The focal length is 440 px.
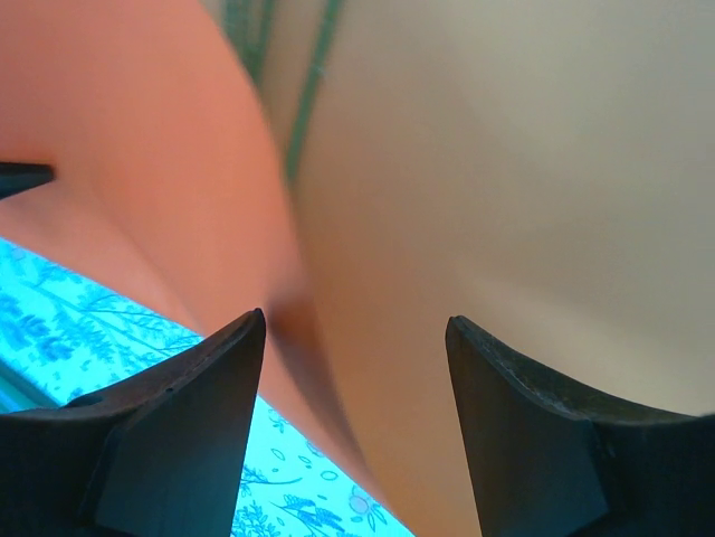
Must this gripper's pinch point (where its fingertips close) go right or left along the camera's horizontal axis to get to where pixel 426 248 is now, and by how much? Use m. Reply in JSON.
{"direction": "right", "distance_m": 0.030}

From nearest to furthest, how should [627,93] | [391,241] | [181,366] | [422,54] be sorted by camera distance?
[181,366]
[627,93]
[422,54]
[391,241]

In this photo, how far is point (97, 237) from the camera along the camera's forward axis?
243mm

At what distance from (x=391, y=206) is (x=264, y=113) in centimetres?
7.3

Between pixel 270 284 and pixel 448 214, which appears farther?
pixel 270 284

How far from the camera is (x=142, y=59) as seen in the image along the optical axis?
8.08 inches

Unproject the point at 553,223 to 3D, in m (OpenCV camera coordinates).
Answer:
(0.074, -0.017, 0.167)

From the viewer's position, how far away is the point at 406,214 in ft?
0.613

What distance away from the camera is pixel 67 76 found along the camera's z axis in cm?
21.8

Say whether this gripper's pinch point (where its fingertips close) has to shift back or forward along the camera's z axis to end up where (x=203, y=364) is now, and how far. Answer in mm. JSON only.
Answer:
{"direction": "back", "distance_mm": 53}

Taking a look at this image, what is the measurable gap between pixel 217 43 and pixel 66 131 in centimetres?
9.8

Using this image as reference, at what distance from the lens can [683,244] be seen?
0.504ft

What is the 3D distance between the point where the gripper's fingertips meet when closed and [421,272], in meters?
0.052

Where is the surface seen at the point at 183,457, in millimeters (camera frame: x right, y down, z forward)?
(-33, 36, 82)

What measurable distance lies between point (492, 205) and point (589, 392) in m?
0.104

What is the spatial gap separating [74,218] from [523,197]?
23.7cm

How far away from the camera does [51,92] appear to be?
0.223 m

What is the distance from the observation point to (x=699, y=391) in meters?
0.162

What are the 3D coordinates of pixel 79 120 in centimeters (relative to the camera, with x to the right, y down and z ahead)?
(-14.3, -7.5, 22.2)

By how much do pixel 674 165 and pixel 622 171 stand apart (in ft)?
0.051

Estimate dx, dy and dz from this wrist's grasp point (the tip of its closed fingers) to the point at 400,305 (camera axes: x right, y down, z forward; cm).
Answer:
(2.0, -0.2, 4.7)

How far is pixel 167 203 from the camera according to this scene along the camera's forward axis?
0.718 feet

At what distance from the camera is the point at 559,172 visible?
163 mm

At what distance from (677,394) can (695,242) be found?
0.058m

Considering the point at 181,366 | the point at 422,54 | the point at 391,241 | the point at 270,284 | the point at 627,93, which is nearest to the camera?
the point at 181,366

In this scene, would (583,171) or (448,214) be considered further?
(448,214)

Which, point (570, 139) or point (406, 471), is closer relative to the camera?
point (570, 139)
